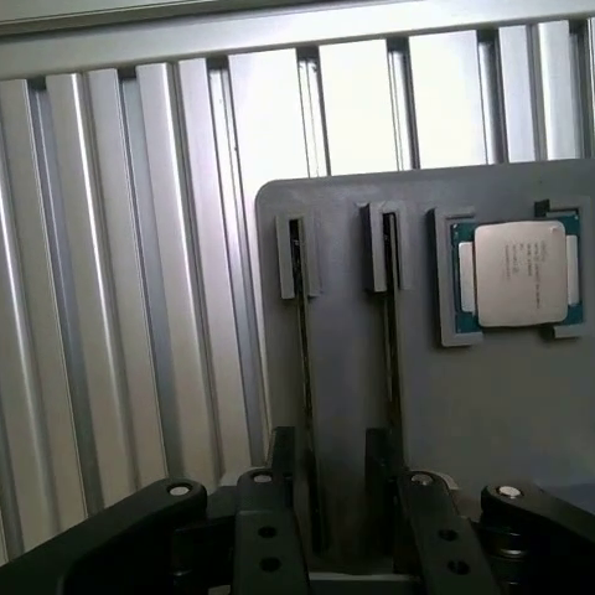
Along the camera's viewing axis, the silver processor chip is 8 inches out.
